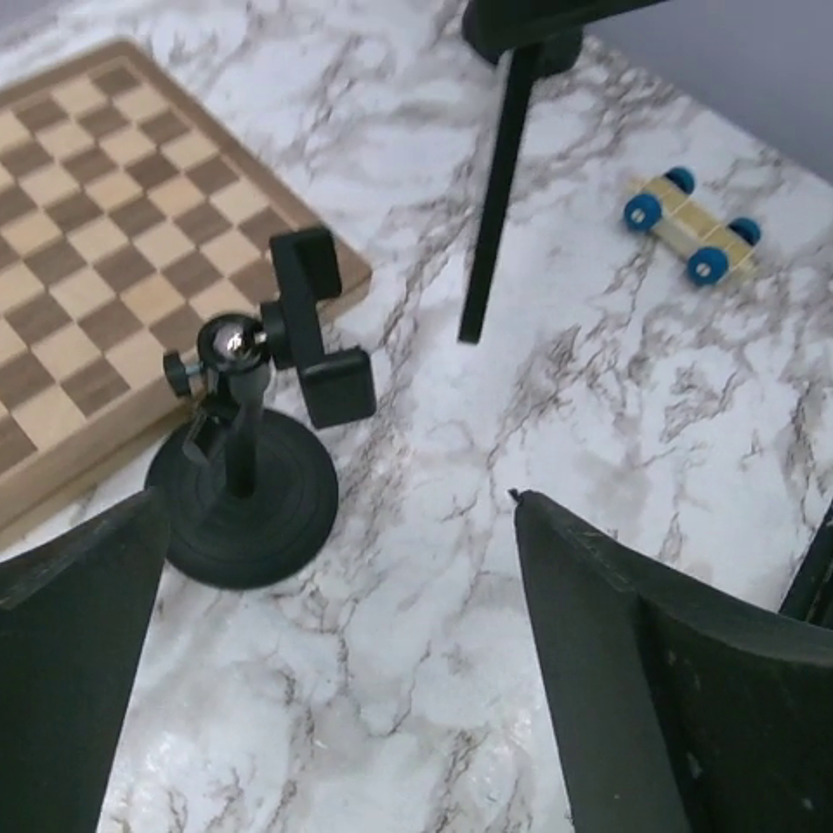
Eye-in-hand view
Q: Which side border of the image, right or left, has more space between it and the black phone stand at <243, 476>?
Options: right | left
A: right
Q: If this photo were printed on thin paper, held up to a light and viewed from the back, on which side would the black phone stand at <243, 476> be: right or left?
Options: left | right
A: right
